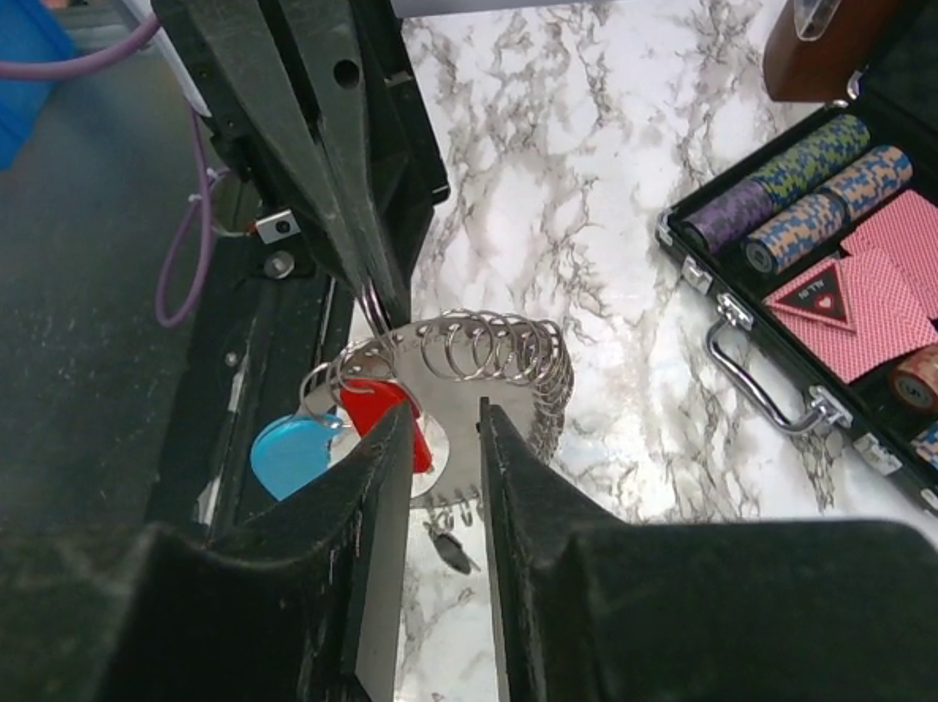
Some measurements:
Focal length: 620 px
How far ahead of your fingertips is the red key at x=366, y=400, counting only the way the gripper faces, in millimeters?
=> 24 millimeters
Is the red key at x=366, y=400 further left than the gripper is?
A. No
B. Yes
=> B
